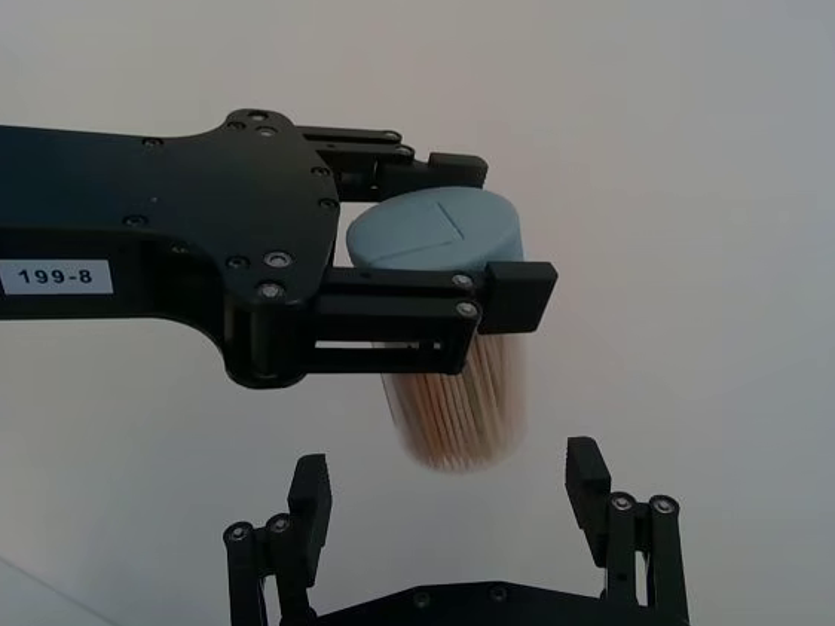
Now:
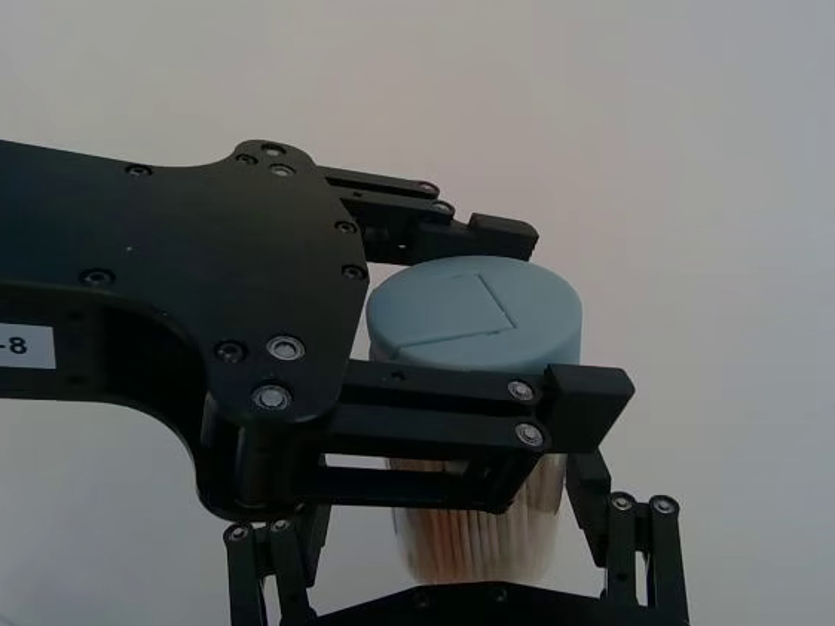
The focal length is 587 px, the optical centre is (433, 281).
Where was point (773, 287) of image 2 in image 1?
[785, 262]
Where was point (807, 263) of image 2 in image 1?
[818, 236]
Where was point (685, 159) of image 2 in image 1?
[690, 143]
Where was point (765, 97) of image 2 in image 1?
[766, 75]
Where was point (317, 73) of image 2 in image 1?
[334, 88]
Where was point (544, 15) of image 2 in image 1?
[544, 15]
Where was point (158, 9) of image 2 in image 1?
[185, 41]
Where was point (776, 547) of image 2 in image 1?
[804, 516]
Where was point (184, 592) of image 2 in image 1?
hidden
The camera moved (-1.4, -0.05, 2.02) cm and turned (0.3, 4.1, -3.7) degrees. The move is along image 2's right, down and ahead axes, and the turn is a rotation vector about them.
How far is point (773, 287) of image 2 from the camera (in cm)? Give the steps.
Same point in image 1: (785, 262)
Lens distortion: small
Corrected for the turn = (785, 262) rotated by (-0.3, -4.1, 3.7) degrees = (731, 286)
Disparity in x = 731 − 773 = -42 px
Pixels from centre = 731 − 433 = 298 px
Depth = (focal length × move right − pixels from centre × move ahead) / disparity = (587 × (-1.4) − 298 × 2.02) / (-42) = (-821.8 − 601.96) / (-42) = -1423.76 / (-42) = 33.9 cm
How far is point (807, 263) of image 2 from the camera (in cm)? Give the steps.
Same point in image 1: (818, 236)
Lens distortion: small
Corrected for the turn = (818, 236) rotated by (-0.3, -4.1, 3.7) degrees = (762, 263)
Disparity in x = 762 − 807 = -45 px
Pixels from centre = 762 − 433 = 329 px
Depth = (focal length × move right − pixels from centre × move ahead) / disparity = (587 × (-1.4) − 329 × 2.02) / (-45) = (-821.8 − 664.58) / (-45) = -1486.38 / (-45) = 33.0 cm
